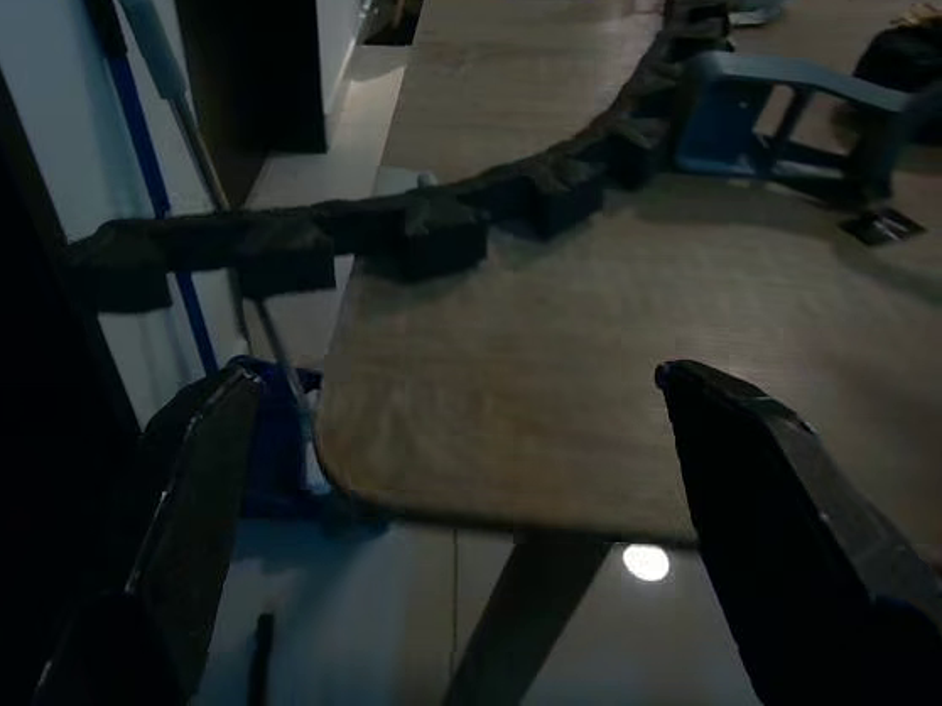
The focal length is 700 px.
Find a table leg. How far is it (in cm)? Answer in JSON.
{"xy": [546, 578], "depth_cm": 37.9}
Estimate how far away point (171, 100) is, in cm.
69.2
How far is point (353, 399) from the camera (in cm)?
21.2
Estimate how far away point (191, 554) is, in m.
0.079
